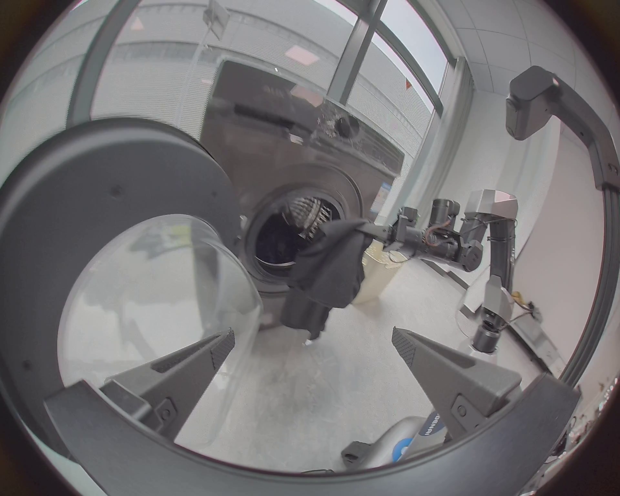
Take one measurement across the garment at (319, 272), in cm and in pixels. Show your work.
True size ≈ 15.0 cm
Edges: (295, 263), (359, 287)
Size in pixels = sqrt((359 - 295)^2 + (287 - 263)^2) = 68 px
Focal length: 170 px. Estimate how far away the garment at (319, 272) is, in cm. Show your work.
Depth = focal length * true size / size in pixels = 170 * 15.0 / 68 = 37.5 cm
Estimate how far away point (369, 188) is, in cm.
49.7
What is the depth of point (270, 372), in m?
0.54
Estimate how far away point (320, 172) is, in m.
0.39
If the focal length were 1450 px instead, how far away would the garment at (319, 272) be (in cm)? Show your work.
Depth = focal length * true size / size in pixels = 1450 * 15.0 / 68 = 319.9 cm
